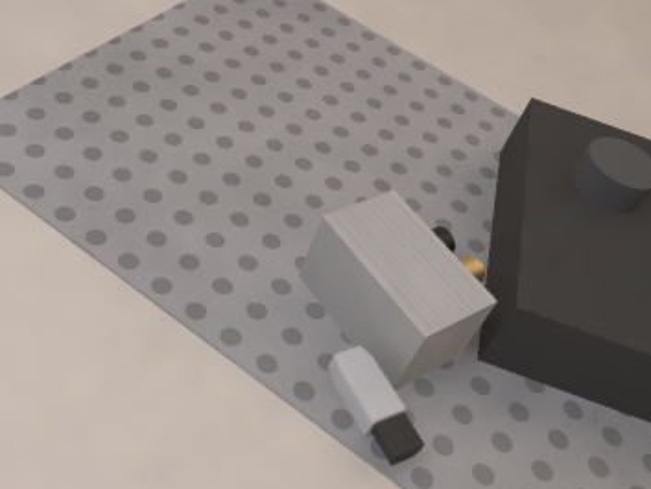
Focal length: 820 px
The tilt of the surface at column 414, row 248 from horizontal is 0°.
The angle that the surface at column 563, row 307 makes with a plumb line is 90°.
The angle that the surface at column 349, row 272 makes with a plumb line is 0°.
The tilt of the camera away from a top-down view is 45°.
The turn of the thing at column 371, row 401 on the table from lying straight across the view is 60°.
